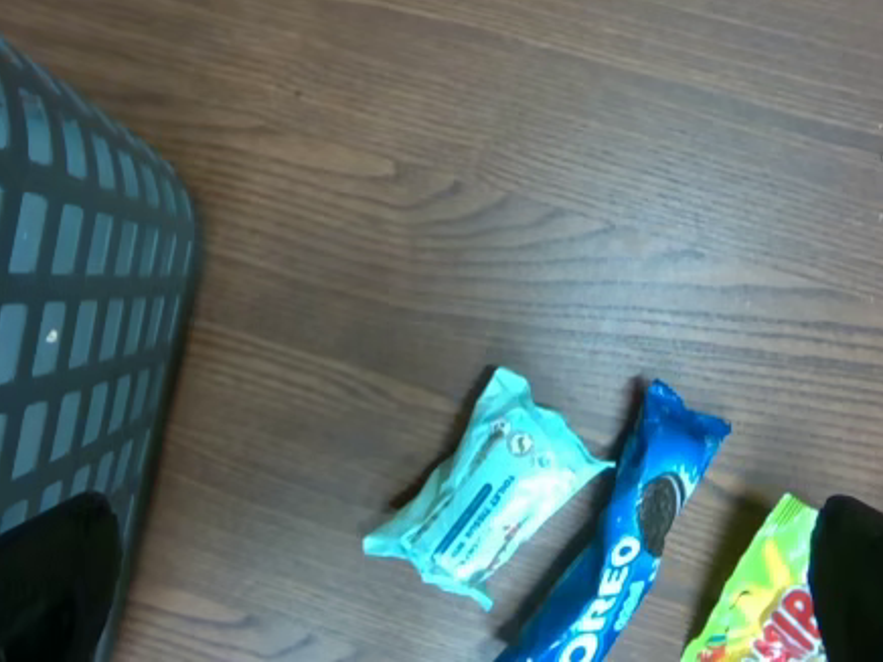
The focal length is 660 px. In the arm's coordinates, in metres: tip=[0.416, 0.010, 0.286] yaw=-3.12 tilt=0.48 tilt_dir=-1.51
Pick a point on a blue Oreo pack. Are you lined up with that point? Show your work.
Blue Oreo pack: pixel (578, 624)
Going straight down, the gripper lands at: (462, 368)
Gap right in the image ≈ 0.061 m
Gap up in the image ≈ -0.130 m
Image right, in the arm's axes = (cos(yaw), sin(yaw)) = (cos(-3.12), sin(-3.12)) = (-1.000, -0.022)
Image up, in the arm's axes = (-sin(yaw), cos(yaw)) = (0.022, -1.000)
Move = gap right × image right + gap up × image up = 0.061 × (-1.000, -0.022) + (-0.130) × (0.022, -1.000) = (-0.064, 0.129) m
Goal = tip + move = (0.416, 0.010) + (-0.064, 0.129) = (0.352, 0.139) m
Distance to move = √((-0.064)² + 0.129²) = 0.144 m
Lined up (within 0.02 m)? 0.144 ≥ 0.02, so no
